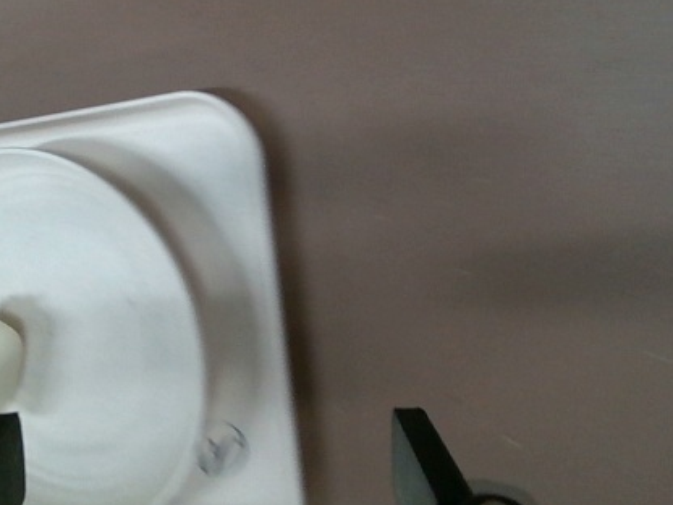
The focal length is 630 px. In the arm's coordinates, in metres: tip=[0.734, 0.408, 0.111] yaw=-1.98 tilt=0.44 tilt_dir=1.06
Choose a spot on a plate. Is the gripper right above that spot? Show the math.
Plate: at (21, 238)
Going straight down, the gripper lands at: (338, 311)
Error right in the picture ≈ -0.170 m
Error up in the picture ≈ 0.024 m
Picture right, in the arm's axes = (cos(yaw), sin(yaw)) = (cos(-1.98), sin(-1.98)) = (-0.398, -0.917)
Picture up, in the arm's axes = (-sin(yaw), cos(yaw)) = (0.917, -0.398)
Move = error right * picture right + error up * picture up = -0.170 * (-0.398, -0.917) + 0.024 * (0.917, -0.398) = (0.090, 0.146) m
New position = tip + move = (0.734, 0.408) + (0.090, 0.146) = (0.824, 0.554) m
Length of the move = sqrt(0.090^2 + 0.146^2) = 0.172 m
Lined up (within 0.02 m)? 0.172 >= 0.02, so no
